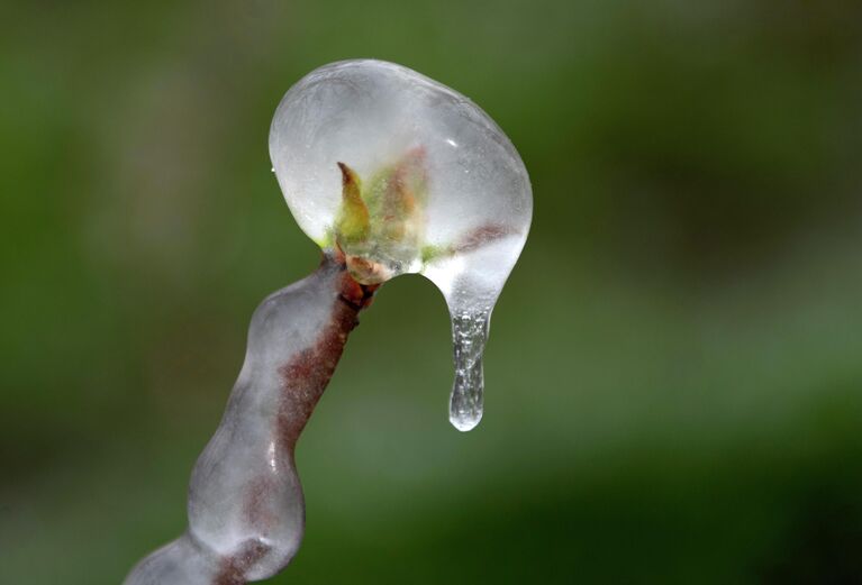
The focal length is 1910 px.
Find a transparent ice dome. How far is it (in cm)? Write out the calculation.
Position in the image: (422, 181)
Endpoints: (317, 70), (479, 417)
Apparent size = √((479 − 317)² + (417 − 70)²) = 383 px
Physical size ≈ 3.1 cm
Depth = focal length × physical size / apparent size = 1910 × 3.1 / 383 = 15.5 cm
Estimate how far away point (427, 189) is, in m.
0.154
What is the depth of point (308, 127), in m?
0.155
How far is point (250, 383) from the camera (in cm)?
15.8
